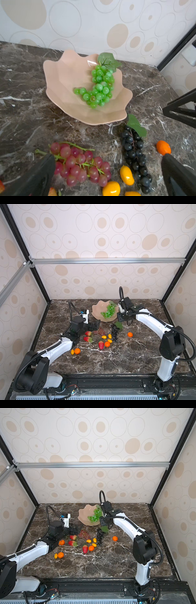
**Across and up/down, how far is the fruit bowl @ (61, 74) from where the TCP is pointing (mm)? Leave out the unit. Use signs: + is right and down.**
(-132, -1)

